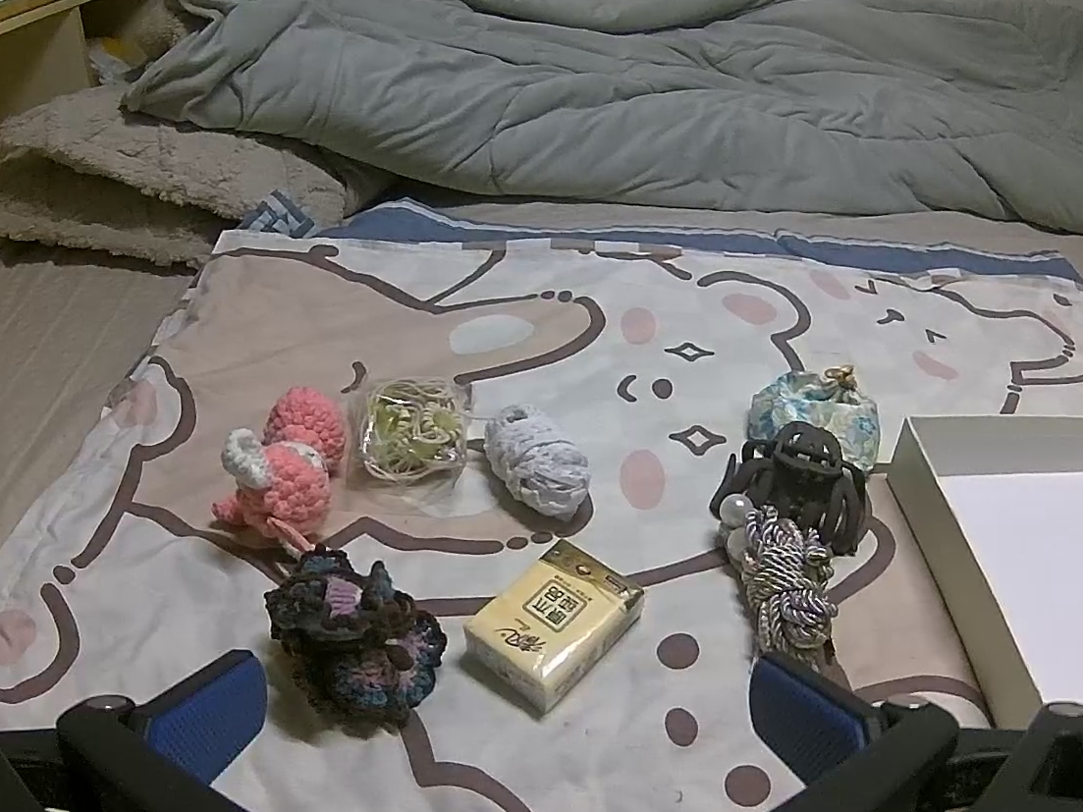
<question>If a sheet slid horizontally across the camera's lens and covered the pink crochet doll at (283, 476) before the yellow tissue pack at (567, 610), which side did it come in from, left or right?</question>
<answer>left</answer>
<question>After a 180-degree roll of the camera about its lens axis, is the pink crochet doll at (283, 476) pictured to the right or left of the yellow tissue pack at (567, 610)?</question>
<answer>right</answer>
